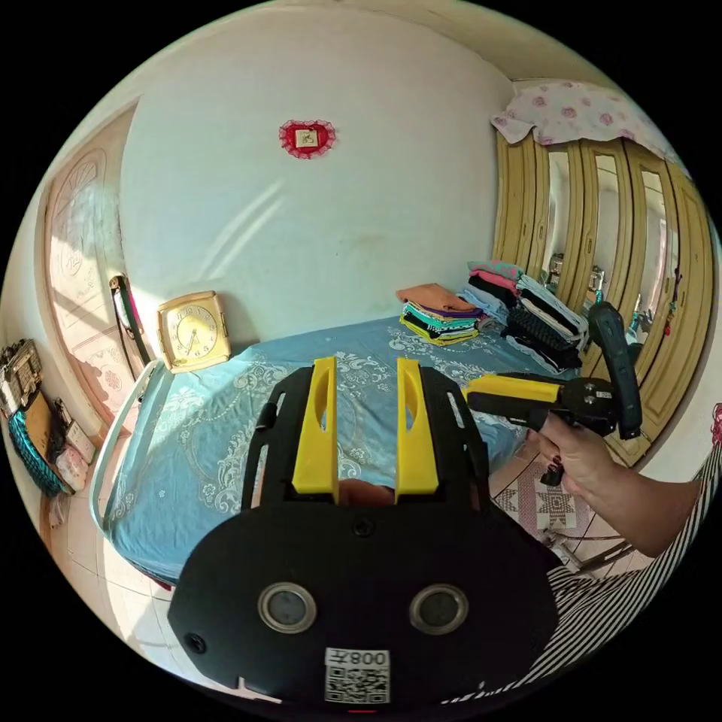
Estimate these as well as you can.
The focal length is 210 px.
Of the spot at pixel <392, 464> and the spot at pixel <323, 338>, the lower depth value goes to the spot at pixel <392, 464>.
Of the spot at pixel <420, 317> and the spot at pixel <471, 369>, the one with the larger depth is the spot at pixel <420, 317>.
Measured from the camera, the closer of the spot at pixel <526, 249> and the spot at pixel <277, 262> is the spot at pixel <277, 262>.
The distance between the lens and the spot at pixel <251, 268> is 1.19 meters.
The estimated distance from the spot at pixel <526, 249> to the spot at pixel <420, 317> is 1.46 meters.
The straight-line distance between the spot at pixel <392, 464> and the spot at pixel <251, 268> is 1.40 meters.
